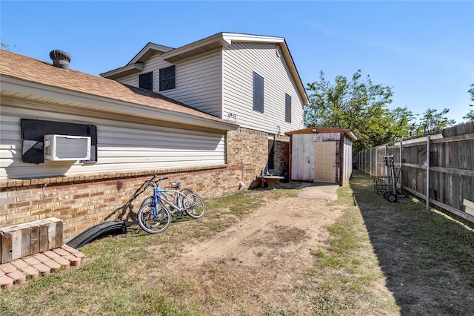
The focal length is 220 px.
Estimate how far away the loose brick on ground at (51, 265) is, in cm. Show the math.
Edge pixels: (44, 261), (59, 269)
Actual span: about 23.7 cm
Apparent span = sqrt((59 - 44)^2 + (269 - 261)^2) = 17 px
Depth = focal length * actual span / apparent span = 220 * 23.7 / 17 = 306.7 cm
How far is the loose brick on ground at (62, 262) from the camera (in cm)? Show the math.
Edge pixels: (53, 256), (69, 268)
Actual span: about 27.8 cm
Apparent span = sqrt((69 - 53)^2 + (268 - 256)^2) = 20 px
Depth = focal length * actual span / apparent span = 220 * 27.8 / 20 = 305.8 cm
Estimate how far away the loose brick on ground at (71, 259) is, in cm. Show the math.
Edge pixels: (63, 256), (80, 264)
Actual span: about 28.0 cm
Apparent span = sqrt((80 - 63)^2 + (264 - 256)^2) = 19 px
Depth = focal length * actual span / apparent span = 220 * 28.0 / 19 = 324.2 cm
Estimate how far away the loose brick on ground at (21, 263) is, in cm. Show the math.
Edge pixels: (10, 262), (29, 266)
Actual span: about 26.8 cm
Apparent span = sqrt((29 - 10)^2 + (266 - 262)^2) = 19 px
Depth = focal length * actual span / apparent span = 220 * 26.8 / 19 = 310.3 cm
